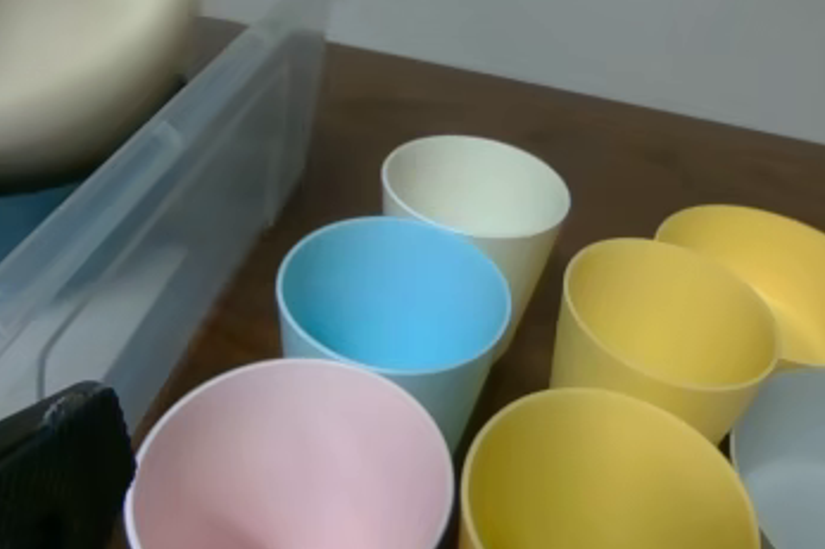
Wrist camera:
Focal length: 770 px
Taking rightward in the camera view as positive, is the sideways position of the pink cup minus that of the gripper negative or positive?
negative
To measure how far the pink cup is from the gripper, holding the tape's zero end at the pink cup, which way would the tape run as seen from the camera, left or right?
right
